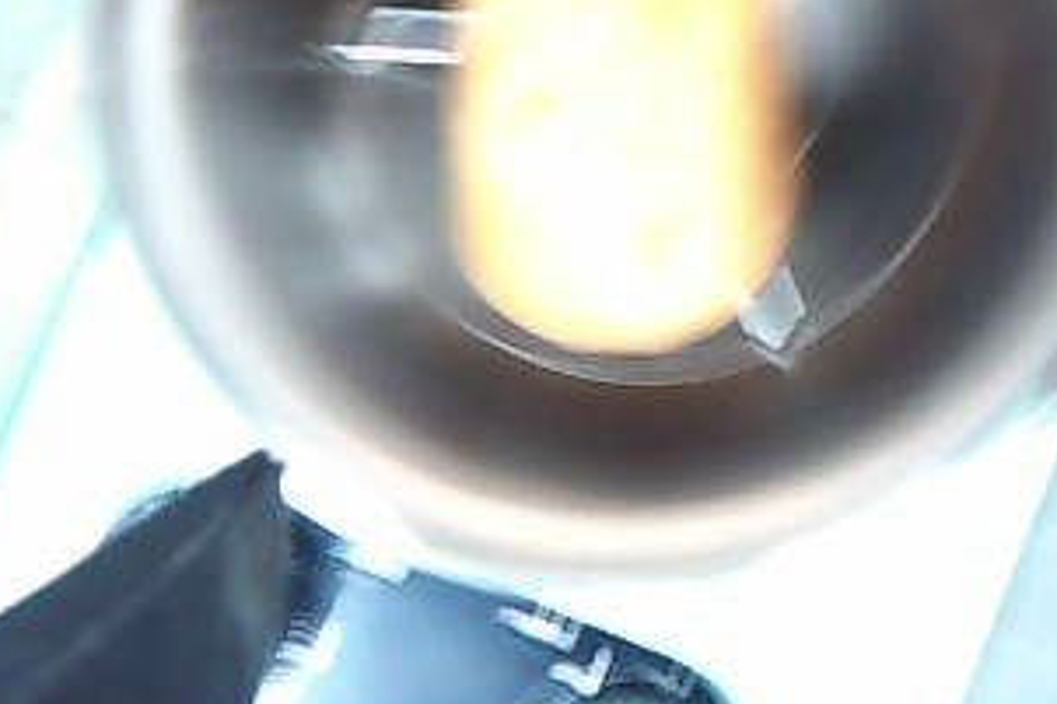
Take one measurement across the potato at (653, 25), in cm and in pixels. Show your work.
Real span ≈ 4.6 cm
Opposite edges: (468, 23), (780, 28)
Span in the image = sqrt((780 - 468)^2 + (28 - 23)^2) = 312 px
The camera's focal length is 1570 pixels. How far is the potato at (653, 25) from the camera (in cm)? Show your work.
Depth = focal length * real span / span in the image = 1570 * 4.6 / 312 = 23.1 cm
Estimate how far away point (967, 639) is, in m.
0.305
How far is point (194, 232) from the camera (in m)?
0.229
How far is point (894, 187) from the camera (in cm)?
23.8
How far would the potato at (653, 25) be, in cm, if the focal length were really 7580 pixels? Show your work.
Depth = focal length * real span / span in the image = 7580 * 4.6 / 312 = 111.8 cm
